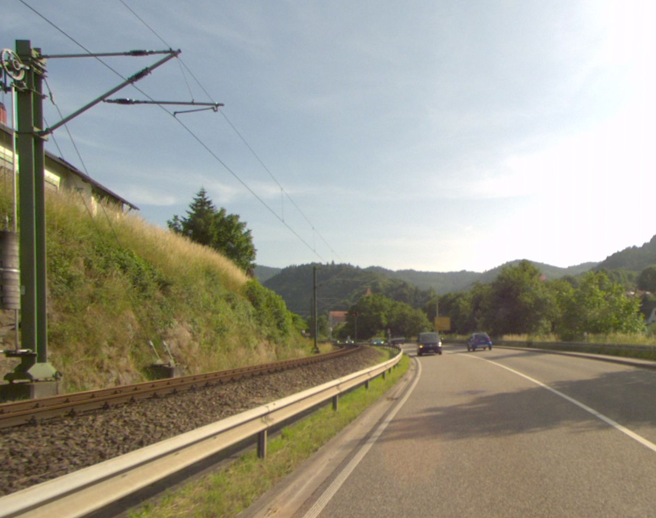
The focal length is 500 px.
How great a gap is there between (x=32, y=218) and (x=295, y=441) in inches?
332

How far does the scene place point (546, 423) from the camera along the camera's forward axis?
775 centimetres

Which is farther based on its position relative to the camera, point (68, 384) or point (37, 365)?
point (68, 384)

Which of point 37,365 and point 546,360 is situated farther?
point 546,360

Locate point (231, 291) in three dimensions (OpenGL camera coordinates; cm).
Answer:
(-463, -189, -2882)

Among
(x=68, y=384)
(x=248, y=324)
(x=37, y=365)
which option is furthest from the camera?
(x=248, y=324)

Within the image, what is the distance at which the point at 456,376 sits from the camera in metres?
19.1

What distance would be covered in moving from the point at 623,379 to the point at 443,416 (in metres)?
6.80

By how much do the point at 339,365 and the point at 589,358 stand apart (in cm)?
1155

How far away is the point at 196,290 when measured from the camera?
22040mm

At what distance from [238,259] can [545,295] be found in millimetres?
32751

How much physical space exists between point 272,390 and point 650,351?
1536cm

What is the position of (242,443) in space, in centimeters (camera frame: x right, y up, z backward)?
(-90, -207, -581)

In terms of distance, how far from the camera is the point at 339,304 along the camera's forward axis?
81.1 meters

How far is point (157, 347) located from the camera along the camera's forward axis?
18229mm

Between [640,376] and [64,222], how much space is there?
696 inches

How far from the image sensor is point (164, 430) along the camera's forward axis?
7692 mm

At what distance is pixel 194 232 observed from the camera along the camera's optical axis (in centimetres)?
5251

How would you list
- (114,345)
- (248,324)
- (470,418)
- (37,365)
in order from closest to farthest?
(470,418) → (37,365) → (114,345) → (248,324)

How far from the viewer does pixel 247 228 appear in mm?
55855

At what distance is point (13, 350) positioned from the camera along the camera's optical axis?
13.6m

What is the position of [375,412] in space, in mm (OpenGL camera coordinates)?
(1093, -3426, -10969)

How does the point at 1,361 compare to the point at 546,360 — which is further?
the point at 546,360
